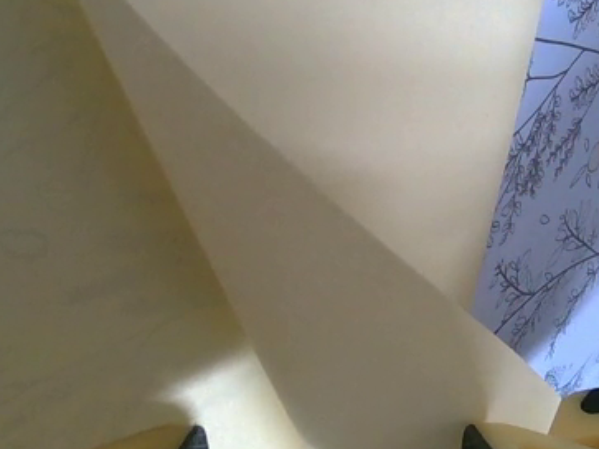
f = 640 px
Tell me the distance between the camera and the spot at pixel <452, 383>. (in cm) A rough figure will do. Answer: The spot at pixel <452, 383> sits about 10 cm away.
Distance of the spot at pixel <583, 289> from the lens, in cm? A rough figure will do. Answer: The depth is 20 cm.
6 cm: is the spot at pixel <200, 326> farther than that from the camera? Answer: yep
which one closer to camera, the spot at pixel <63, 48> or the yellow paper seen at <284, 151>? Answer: Should be the spot at pixel <63, 48>.
